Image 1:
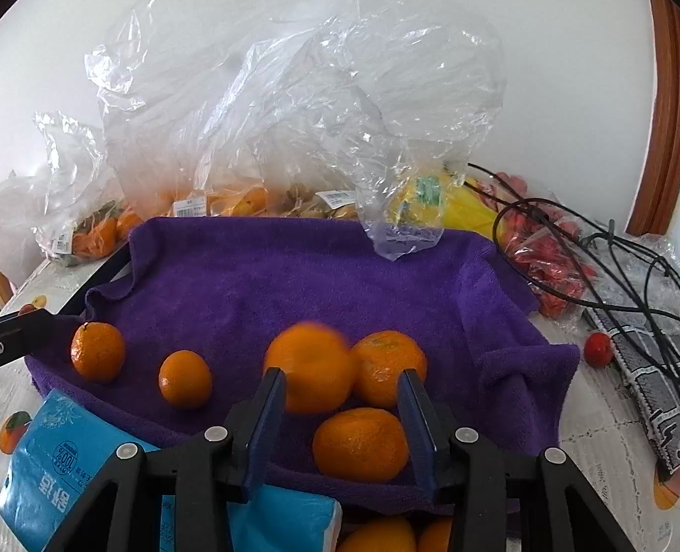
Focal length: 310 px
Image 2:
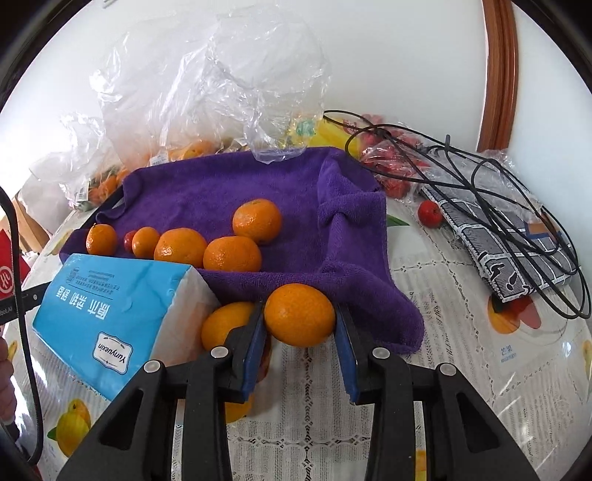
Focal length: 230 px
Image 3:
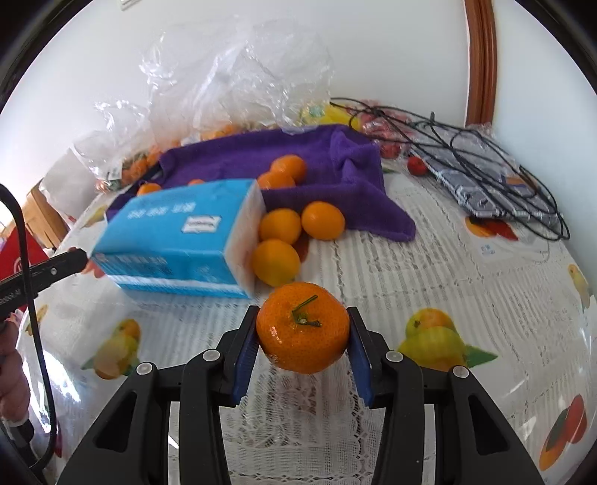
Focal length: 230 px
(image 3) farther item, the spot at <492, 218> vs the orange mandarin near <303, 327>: the spot at <492, 218>
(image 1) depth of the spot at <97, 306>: 8.0 inches
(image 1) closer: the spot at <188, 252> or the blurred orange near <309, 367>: the blurred orange near <309, 367>
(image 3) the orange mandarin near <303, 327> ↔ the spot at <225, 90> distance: 15.3 inches
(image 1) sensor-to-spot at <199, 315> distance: 8.5 inches
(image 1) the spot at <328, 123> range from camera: 8.2 inches
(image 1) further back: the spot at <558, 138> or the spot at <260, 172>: the spot at <558, 138>
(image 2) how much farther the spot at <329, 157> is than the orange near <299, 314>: 5.4 inches
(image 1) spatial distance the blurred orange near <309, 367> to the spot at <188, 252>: 8.4 inches
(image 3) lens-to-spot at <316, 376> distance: 4.8 inches
